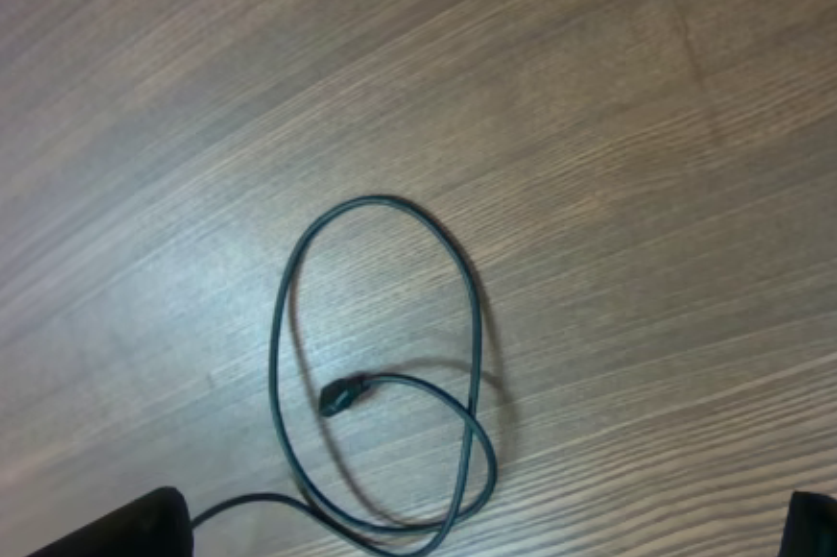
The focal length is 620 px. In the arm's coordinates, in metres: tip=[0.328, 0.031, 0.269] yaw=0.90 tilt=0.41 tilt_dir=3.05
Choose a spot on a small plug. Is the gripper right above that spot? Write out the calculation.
Small plug: pixel (342, 390)
Spot straight below the gripper: (610, 314)
Gap right in the picture ≈ -0.174 m
Gap up in the picture ≈ -0.058 m
Picture right, in the arm's axes = (cos(yaw), sin(yaw)) = (cos(0.90), sin(0.90)) = (0.622, 0.783)
Picture up, in the arm's axes = (-sin(yaw), cos(yaw)) = (-0.783, 0.622)
Move = gap right × picture right + gap up × picture up = -0.174 × (0.622, 0.783) + (-0.058) × (-0.783, 0.622) = (-0.063, -0.172) m
Target = tip + move = (0.328, 0.031) + (-0.063, -0.172) = (0.265, -0.141) m
Distance to move = √((-0.063)² + (-0.172)²) = 0.183 m
Lined up (within 0.02 m)? 0.183 ≥ 0.02, so no
